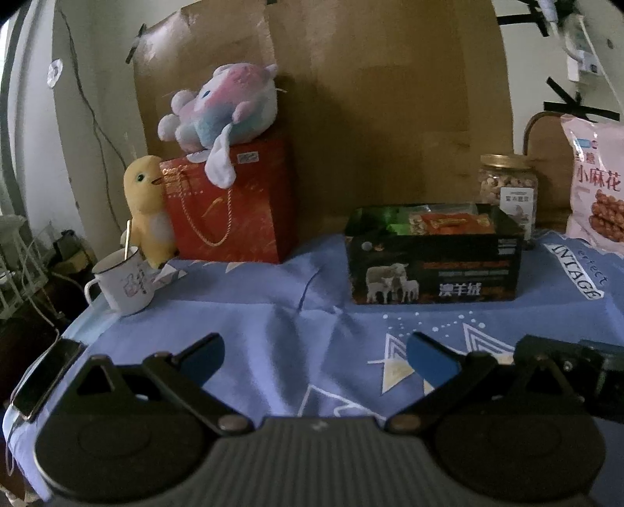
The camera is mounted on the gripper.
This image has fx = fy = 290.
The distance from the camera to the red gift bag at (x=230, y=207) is 413 mm.
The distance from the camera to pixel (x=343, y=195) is 516 mm.
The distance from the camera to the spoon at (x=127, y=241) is 406 mm.
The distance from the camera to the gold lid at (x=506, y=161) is 348 mm.
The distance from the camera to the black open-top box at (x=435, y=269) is 290 mm.
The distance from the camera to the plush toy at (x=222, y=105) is 340 mm.
